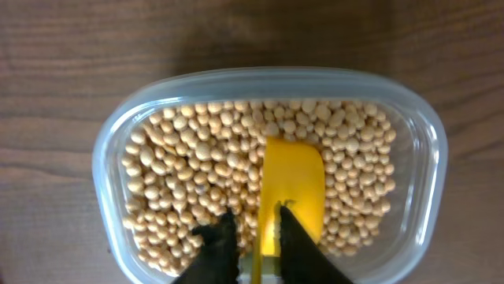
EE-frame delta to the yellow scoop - Right by 2.0 cm, up by 1.0 cm, forward by 3.3 cm.
